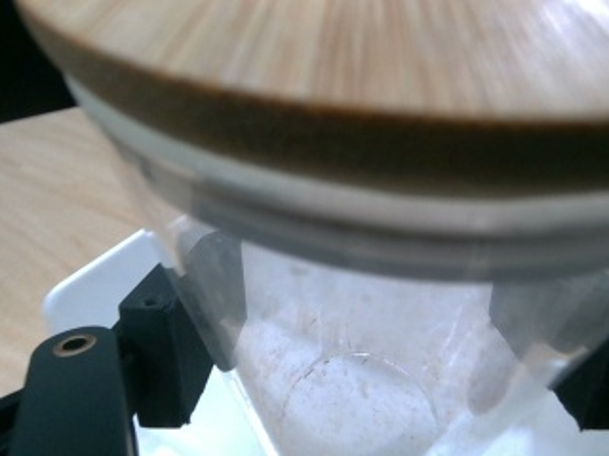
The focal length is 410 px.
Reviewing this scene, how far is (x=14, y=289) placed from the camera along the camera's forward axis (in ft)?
1.06

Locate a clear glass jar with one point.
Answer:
(358,379)

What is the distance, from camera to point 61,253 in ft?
1.20

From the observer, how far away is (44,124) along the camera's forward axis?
0.67 metres

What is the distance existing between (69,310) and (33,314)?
154 millimetres

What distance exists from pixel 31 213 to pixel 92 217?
59mm

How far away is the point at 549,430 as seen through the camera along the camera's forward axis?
0.22 m

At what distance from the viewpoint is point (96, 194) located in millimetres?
467

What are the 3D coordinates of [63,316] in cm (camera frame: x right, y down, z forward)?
(-10.0, 3.7, 17.8)

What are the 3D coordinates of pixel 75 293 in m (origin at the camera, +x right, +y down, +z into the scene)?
(-0.096, 0.028, 0.179)

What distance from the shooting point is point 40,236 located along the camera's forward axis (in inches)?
15.30

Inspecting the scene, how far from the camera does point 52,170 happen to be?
0.52 metres

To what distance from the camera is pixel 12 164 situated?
0.53 meters

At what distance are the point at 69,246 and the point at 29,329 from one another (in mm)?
105

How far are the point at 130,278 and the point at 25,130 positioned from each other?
570 millimetres
